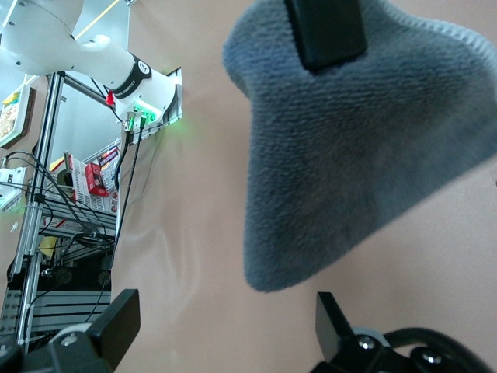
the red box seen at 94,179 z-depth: 200.8 centimeters
